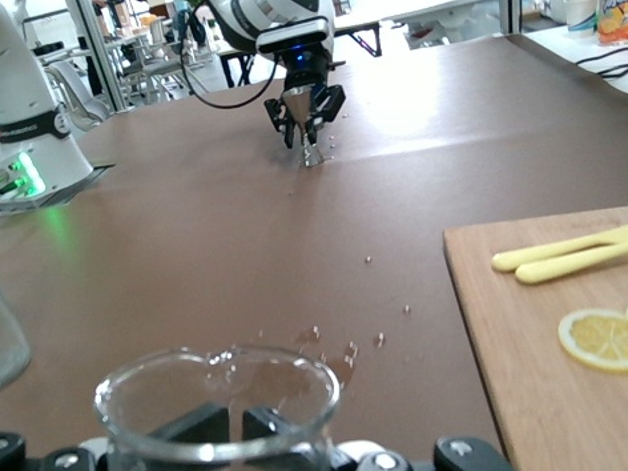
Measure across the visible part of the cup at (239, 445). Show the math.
Real size ≈ 4.7 cm
Opposite edges: (108, 445), (329, 445)
Size in pixels = 329 - 108 = 221 px
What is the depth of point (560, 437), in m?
0.287
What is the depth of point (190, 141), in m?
1.113
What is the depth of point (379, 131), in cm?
89.1
